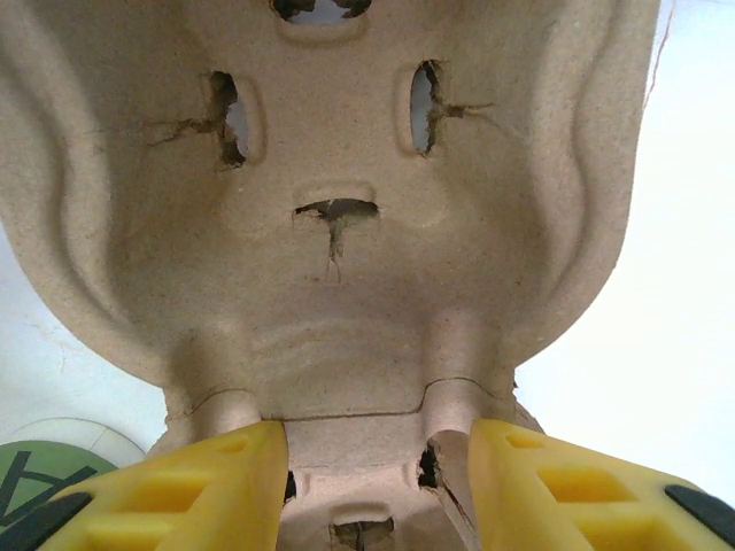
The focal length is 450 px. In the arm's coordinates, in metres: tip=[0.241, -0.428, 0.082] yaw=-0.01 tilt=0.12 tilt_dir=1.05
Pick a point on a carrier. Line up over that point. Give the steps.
Carrier: pixel (332, 207)
Where the gripper would land: (373, 424)
Offset right in the image ~ -0.007 m
Offset up in the image ~ 0.042 m
Image right, in the arm's axes = (cos(yaw), sin(yaw)) = (cos(-0.01), sin(-0.01)) = (1.000, -0.010)
Image up, in the arm's axes = (-sin(yaw), cos(yaw)) = (0.010, 1.000)
Move = offset right * image right + offset up * image up = -0.007 * (1.000, -0.010) + 0.042 * (0.010, 1.000) = (-0.007, 0.042) m
Goal = tip + move = (0.241, -0.428) + (-0.007, 0.042) = (0.234, -0.386) m
Distance to move = sqrt((-0.007)**2 + 0.042**2) = 0.043 m
Lined up already (within 0.02 m)? 0.043 >= 0.02, so no
